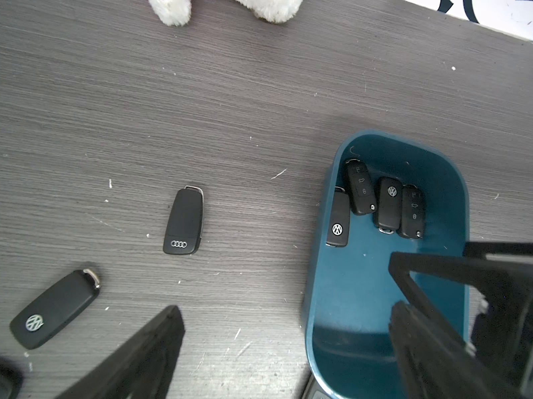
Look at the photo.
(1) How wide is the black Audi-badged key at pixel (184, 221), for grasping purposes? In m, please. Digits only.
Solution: 0.035
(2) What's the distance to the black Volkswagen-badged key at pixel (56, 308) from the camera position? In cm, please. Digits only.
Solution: 20.1
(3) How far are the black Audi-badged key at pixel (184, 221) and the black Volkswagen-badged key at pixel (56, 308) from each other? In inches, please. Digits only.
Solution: 5.0
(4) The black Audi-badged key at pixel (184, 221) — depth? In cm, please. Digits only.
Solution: 23.4
